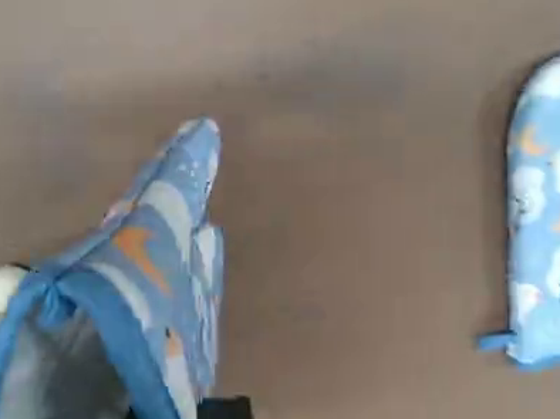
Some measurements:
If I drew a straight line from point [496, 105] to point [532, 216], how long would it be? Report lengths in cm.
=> 9.0 cm.
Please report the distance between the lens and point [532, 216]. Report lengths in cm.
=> 44.3 cm.
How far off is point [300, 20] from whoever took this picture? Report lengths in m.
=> 0.385 m.
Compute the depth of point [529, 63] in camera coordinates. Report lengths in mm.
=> 429 mm.
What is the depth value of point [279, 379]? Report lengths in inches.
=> 18.3 in.
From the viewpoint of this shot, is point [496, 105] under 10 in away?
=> No.
